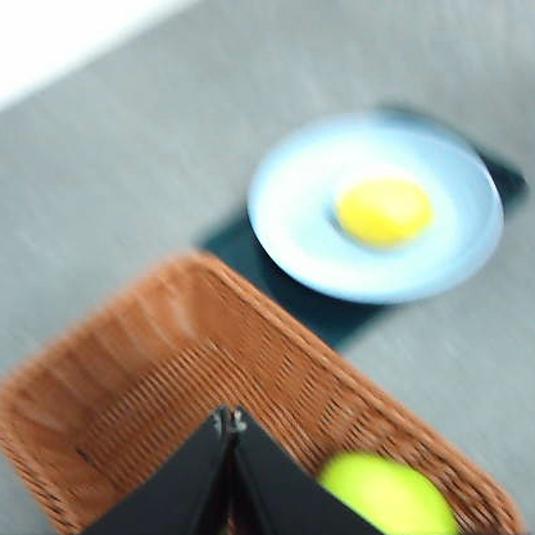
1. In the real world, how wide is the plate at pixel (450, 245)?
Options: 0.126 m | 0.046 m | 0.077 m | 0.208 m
0.208 m
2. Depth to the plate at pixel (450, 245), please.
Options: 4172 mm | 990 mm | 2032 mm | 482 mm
482 mm
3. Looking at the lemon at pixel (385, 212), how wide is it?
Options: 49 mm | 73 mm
73 mm
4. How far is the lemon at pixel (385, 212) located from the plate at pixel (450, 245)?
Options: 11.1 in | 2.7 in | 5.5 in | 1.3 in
2.7 in
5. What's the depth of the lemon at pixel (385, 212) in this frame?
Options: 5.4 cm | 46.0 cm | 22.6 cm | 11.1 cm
46.0 cm
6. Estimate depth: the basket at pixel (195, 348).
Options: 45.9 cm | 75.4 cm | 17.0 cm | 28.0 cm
45.9 cm
